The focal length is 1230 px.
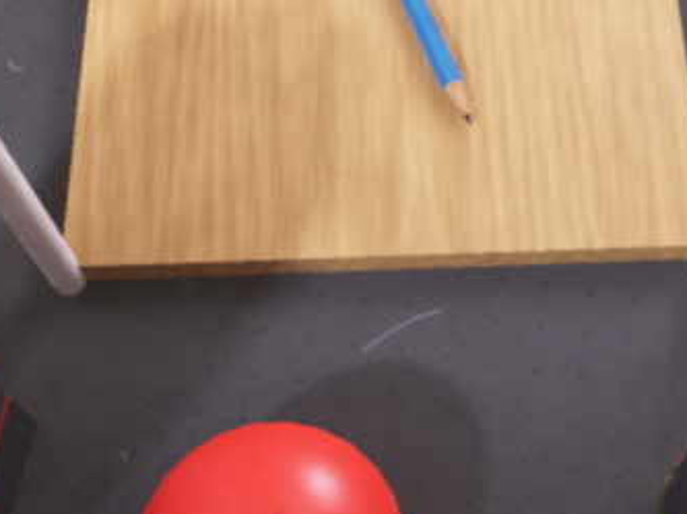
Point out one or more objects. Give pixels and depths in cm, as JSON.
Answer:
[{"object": "pencil", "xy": [421, 17], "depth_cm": 48.1}]

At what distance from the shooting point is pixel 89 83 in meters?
0.487

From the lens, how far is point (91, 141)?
18.78 inches

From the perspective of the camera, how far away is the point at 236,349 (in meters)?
0.458

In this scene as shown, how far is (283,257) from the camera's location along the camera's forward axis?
45.5 centimetres

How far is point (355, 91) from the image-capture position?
1.574 feet
